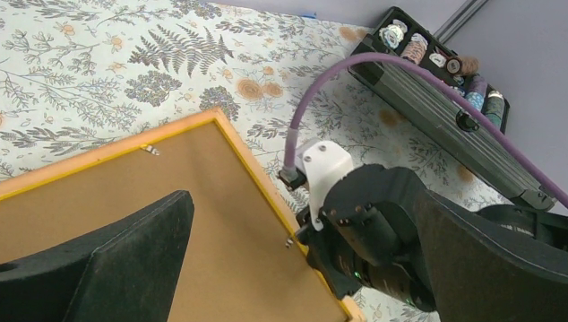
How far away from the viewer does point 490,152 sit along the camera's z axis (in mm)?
472

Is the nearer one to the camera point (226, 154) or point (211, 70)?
point (226, 154)

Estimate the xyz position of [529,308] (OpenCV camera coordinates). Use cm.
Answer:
(4.7, 2.8, 7.1)

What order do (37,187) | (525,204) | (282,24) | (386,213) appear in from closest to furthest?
(386,213) < (37,187) < (525,204) < (282,24)

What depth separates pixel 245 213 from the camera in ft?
1.585

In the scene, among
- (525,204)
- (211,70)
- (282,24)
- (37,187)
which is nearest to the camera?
(37,187)

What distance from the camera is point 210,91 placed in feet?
1.825

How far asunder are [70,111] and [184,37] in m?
0.204

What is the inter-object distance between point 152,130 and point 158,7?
0.747 feet

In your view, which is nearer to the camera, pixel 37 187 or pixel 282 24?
pixel 37 187

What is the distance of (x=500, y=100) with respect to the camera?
2.514 feet

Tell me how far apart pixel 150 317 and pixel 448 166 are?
675 millimetres

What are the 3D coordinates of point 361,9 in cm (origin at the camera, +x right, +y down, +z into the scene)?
(15.9, -31.0, 76.7)

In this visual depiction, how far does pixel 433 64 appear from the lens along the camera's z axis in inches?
29.22

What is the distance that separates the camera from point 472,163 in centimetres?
48.9

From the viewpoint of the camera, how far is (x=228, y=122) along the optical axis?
0.531m

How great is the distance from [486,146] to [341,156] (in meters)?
0.240

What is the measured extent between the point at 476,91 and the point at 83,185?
0.697 meters

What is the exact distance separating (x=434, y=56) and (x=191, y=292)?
0.638m

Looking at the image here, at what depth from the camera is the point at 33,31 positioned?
0.490m

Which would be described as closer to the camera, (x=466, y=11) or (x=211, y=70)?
(x=211, y=70)

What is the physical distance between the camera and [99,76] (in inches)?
19.59

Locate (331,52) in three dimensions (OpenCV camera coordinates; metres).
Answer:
(0.089, -0.204, 0.712)
